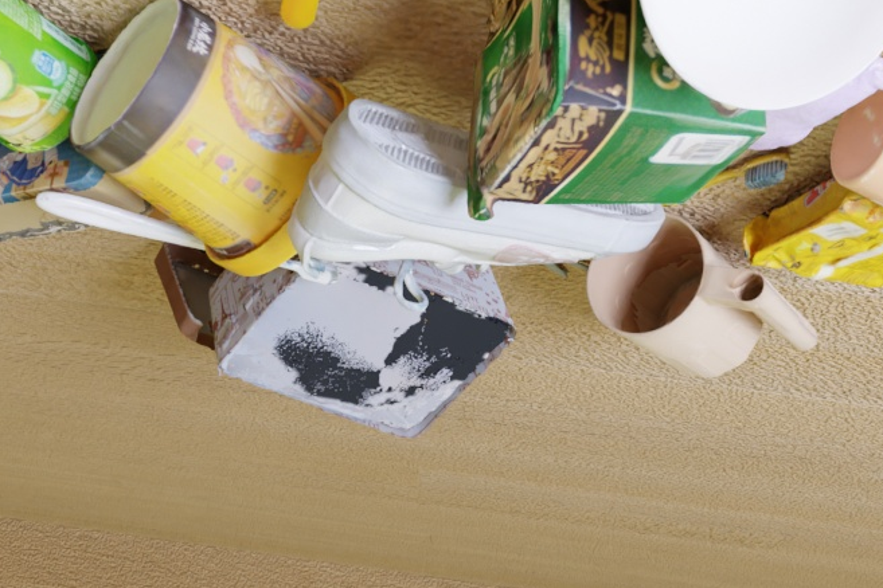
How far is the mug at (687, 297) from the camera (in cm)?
80.3
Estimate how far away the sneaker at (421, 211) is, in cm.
65.4
